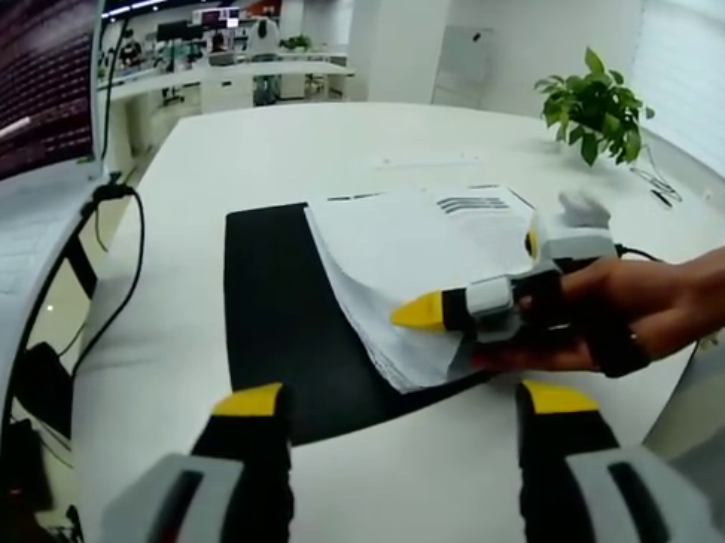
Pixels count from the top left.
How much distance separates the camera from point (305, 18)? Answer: 219.8 in
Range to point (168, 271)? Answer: 12.4 in
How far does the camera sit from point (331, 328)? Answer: 11.0 in
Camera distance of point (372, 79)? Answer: 98.1 in
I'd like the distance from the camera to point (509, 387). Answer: 9.2 in
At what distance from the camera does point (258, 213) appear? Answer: 16.3 in
